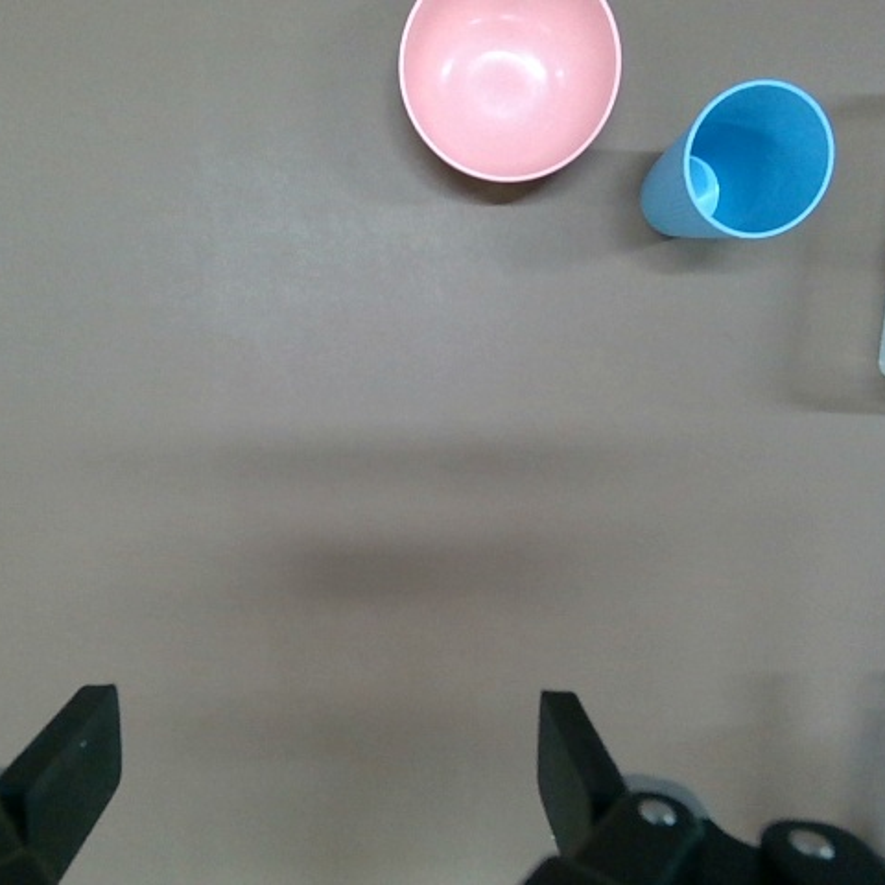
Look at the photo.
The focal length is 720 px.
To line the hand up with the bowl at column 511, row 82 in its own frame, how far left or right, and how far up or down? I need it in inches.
Move the gripper 3.9 in right and 10.3 in up.
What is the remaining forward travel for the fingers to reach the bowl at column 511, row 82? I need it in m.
0.336 m or so.
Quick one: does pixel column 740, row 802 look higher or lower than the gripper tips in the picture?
In the picture, pixel column 740, row 802 appears lower than the gripper tips.
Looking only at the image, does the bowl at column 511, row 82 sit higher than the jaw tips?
Yes.
